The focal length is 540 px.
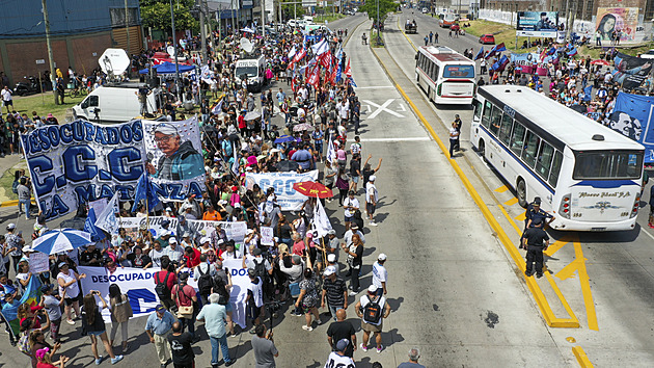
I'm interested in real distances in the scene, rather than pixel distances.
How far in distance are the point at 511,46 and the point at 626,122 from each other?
173 feet

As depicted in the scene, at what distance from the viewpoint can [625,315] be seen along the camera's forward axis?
12.1 meters

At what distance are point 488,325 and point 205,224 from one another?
24.3 ft

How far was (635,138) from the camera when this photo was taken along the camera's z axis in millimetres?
22453

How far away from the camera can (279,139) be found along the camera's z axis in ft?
70.5

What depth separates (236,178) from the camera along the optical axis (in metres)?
18.4

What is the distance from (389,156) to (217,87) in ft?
64.6

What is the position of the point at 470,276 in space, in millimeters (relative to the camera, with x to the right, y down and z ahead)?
(3740, 2390, 13961)

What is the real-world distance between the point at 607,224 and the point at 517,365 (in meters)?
6.79

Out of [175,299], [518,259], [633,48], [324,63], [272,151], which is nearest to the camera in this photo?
[175,299]

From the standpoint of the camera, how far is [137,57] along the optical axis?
53.6m

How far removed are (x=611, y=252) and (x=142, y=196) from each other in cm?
1367

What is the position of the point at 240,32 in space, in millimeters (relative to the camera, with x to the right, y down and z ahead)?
(-12174, -21214, 75375)

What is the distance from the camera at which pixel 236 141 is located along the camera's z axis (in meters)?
22.7

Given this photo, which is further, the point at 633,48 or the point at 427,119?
the point at 633,48

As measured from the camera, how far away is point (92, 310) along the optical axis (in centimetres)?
1013

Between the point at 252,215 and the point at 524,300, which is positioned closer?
the point at 524,300

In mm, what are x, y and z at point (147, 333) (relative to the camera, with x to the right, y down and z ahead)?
(-3835, 3190, 11492)

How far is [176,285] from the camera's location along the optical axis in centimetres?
1100

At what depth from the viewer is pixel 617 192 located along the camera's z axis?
1491 centimetres

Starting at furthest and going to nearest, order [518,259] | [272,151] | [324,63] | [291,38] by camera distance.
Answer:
[291,38]
[324,63]
[272,151]
[518,259]

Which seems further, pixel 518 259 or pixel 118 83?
pixel 118 83

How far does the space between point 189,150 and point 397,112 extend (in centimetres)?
1874
